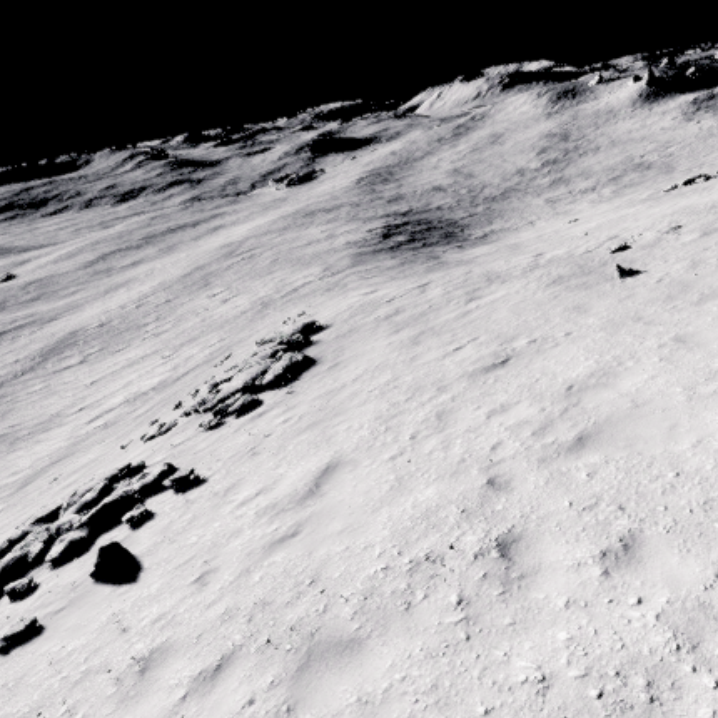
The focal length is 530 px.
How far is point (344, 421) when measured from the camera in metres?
10.9

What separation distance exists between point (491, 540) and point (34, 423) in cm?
2818

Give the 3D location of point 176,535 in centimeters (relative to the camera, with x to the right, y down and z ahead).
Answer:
(-317, 306, 902)

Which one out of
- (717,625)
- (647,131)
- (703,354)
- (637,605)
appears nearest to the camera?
(717,625)

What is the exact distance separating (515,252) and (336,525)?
958 inches

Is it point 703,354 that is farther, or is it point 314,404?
point 314,404

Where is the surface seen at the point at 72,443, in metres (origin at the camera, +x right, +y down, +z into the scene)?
(-12.66, 3.78, 23.17)

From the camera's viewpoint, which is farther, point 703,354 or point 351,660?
point 703,354

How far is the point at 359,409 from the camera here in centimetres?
1124

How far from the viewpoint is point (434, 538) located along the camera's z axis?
6.08m

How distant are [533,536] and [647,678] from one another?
1.91 metres

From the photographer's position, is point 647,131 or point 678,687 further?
point 647,131

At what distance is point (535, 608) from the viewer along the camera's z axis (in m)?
4.59

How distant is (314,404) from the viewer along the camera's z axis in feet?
42.1

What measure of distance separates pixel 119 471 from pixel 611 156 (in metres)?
74.1

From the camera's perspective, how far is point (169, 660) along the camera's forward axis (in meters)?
5.80

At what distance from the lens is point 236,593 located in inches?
258

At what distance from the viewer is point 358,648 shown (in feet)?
15.8

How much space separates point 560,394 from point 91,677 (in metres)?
7.65

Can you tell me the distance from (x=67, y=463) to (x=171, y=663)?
17734 millimetres

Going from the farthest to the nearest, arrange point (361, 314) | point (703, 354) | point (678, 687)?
point (361, 314) > point (703, 354) > point (678, 687)

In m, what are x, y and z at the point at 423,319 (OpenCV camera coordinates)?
(2.07, -1.23, 17.52)

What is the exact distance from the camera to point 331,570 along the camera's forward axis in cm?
619
